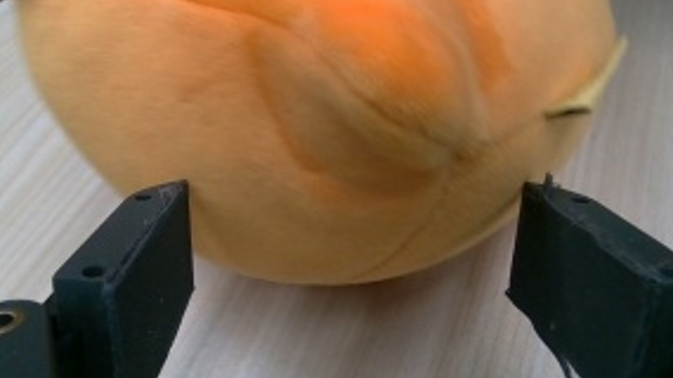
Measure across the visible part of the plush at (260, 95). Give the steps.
Real span: about 11.0 cm
Edges: (43, 95), (598, 95)
Span in the image = 598 - 43 = 555 px
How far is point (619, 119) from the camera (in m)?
0.17
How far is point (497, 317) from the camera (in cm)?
13.3
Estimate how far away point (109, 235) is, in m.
0.08
